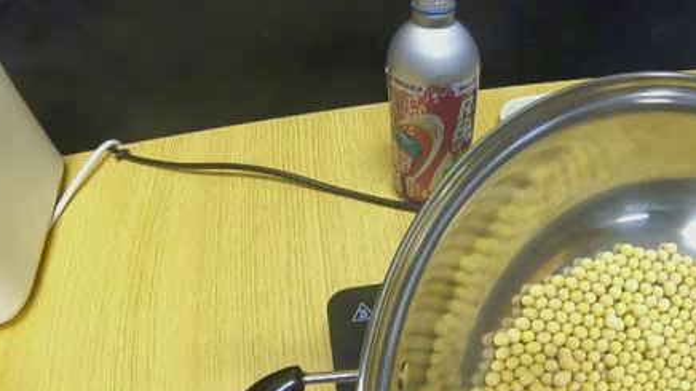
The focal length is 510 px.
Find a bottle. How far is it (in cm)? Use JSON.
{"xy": [435, 56], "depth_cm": 28.9}
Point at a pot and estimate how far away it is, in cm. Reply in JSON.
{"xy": [591, 184], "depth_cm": 20.4}
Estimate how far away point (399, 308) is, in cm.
15.4
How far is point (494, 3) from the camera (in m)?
0.531
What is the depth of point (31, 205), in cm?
38.6
